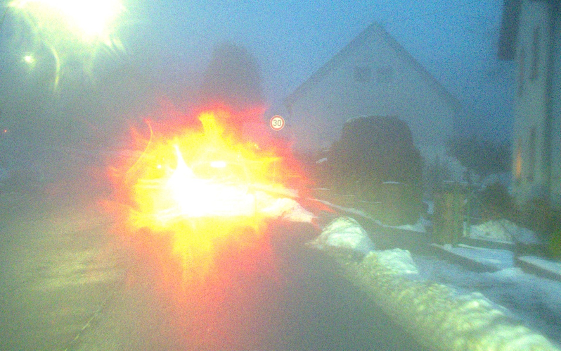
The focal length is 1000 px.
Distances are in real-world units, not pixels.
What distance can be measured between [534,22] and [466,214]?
1458 cm

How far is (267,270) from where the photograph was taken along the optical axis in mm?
13788

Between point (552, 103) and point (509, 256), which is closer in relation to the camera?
point (509, 256)

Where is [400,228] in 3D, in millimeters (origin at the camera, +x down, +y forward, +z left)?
(1267, 22474, -2727)

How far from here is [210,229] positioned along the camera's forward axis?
20.0 meters

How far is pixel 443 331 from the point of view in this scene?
27.8 feet

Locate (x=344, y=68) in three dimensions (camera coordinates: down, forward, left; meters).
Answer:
(-5.75, 56.20, -3.71)

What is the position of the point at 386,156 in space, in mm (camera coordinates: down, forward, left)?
(-375, 23979, -2585)

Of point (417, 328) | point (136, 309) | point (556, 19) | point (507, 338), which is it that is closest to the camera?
point (507, 338)

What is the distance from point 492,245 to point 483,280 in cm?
436

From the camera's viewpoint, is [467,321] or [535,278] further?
[535,278]

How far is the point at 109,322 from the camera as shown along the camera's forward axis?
30.4 ft

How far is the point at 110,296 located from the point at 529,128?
21858mm

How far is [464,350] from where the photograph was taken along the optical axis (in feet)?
24.7

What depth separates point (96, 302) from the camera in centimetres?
1051

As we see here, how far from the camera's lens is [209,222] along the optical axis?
20.0m

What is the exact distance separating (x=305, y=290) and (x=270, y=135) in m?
28.0

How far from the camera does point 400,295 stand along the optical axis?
34.5 ft

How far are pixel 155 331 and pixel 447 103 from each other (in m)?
48.3

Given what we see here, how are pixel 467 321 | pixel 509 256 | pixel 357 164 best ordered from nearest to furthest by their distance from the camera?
pixel 467 321
pixel 509 256
pixel 357 164

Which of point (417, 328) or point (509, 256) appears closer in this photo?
point (417, 328)

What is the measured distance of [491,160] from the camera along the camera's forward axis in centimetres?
4509

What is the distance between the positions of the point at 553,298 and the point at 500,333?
4287 mm
